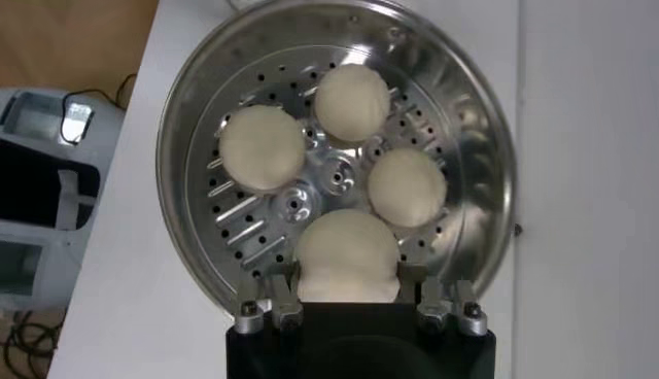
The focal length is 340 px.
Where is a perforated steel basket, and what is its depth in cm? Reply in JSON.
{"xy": [262, 61], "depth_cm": 34.0}
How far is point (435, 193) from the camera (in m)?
0.30
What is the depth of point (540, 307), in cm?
49.3
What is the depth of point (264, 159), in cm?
28.0
